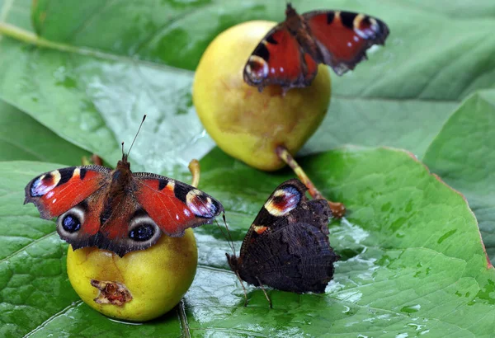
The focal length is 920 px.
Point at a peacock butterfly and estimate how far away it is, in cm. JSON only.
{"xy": [118, 205], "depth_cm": 24.2}
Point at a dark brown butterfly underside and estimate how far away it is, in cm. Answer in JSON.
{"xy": [288, 243], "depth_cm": 26.6}
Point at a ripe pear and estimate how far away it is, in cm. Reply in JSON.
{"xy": [250, 106], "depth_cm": 30.6}
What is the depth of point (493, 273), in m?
0.248
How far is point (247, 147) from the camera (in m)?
0.317
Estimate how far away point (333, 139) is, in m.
0.358
